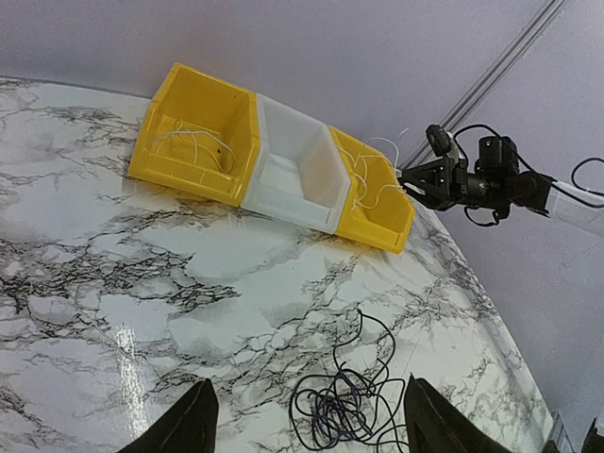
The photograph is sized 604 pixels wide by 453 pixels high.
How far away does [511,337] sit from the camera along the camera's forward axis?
1.921ft

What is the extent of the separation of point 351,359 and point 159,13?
49.5 centimetres

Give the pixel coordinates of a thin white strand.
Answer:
(196, 145)

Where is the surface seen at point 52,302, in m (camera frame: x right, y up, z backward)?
(-0.189, -0.052, -0.180)

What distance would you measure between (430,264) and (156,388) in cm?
47.8

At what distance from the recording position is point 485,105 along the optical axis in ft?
2.196

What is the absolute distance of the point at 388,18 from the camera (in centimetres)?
45.9

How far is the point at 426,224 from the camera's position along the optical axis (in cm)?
64.3

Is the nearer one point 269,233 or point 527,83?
point 269,233

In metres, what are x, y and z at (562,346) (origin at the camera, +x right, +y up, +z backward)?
(0.536, -0.241, -0.494)

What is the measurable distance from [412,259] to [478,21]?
524mm

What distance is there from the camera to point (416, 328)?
0.394 metres

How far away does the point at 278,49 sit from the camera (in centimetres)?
45.1

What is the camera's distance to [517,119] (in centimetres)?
60.6

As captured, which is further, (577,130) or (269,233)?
(577,130)

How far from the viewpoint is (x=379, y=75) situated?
1.840ft

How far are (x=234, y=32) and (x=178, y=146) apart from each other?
0.200m

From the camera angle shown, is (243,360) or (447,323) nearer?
(243,360)
